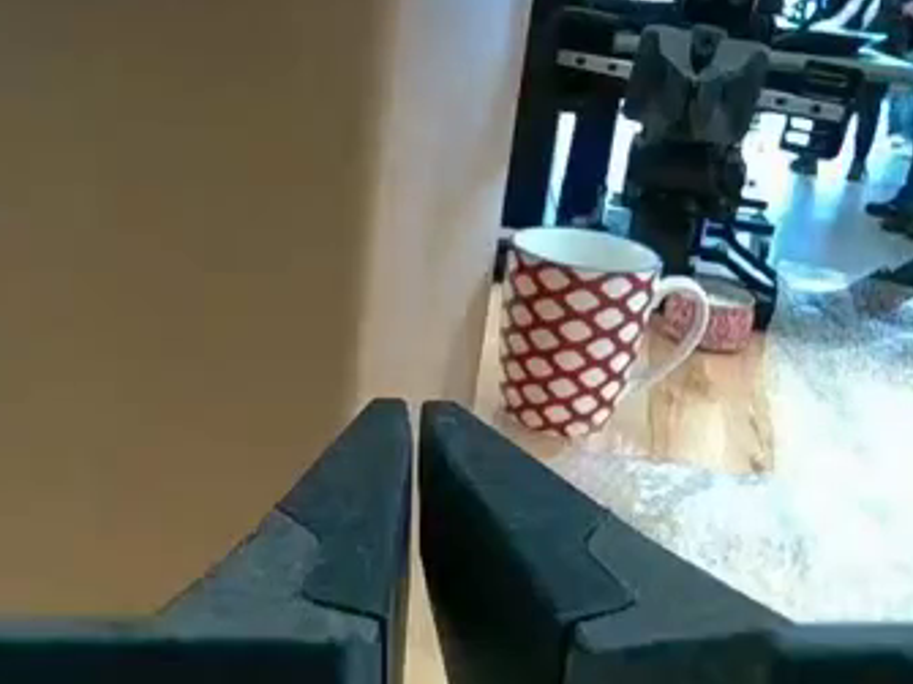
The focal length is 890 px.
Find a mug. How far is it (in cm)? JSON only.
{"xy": [587, 292], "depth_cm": 44.2}
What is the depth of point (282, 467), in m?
0.23
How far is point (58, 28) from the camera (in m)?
0.21
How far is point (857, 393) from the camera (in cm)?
52.9
